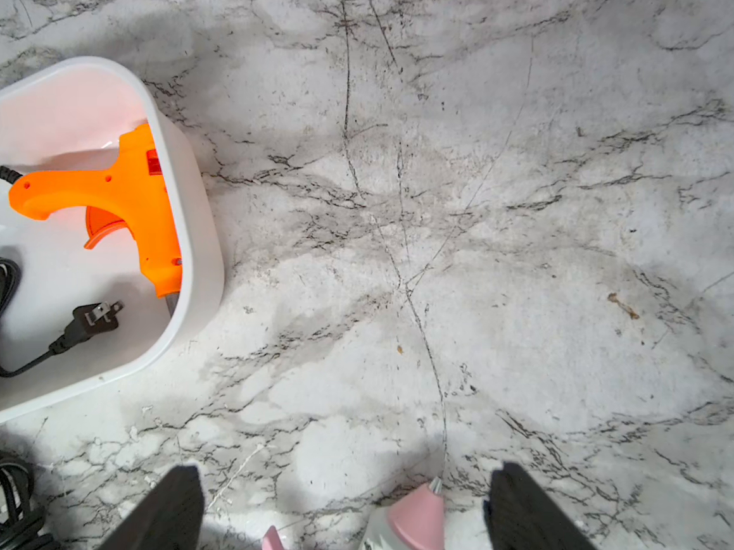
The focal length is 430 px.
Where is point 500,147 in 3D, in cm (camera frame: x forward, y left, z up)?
(25.2, -7.8, 7.1)

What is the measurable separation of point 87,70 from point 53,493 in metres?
0.25

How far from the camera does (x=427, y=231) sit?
0.26 m

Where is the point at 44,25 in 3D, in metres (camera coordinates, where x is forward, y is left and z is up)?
(0.297, 0.242, 0.175)

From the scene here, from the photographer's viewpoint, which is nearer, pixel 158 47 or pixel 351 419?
pixel 351 419

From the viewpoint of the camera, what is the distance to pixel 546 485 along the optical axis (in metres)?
0.24

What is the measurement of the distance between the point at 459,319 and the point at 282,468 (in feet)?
0.44

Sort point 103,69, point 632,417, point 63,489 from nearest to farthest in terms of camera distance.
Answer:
point 103,69 < point 632,417 < point 63,489

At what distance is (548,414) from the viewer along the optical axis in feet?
0.79

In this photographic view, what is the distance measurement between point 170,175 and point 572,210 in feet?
0.71

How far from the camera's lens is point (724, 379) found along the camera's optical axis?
0.762 feet

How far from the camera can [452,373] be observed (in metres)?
0.25

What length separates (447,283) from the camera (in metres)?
0.25

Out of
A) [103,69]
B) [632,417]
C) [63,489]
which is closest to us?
[103,69]

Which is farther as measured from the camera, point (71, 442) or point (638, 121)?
point (71, 442)

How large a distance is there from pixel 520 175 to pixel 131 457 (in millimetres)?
292

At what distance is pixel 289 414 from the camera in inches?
10.24

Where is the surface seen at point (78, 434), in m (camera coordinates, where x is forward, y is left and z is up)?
(0.278, 0.192, -0.098)

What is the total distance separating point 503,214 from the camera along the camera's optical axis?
0.25m

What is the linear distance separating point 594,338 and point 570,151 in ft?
0.32

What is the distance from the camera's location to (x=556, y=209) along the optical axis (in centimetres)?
24.6

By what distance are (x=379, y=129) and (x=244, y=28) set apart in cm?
11.6
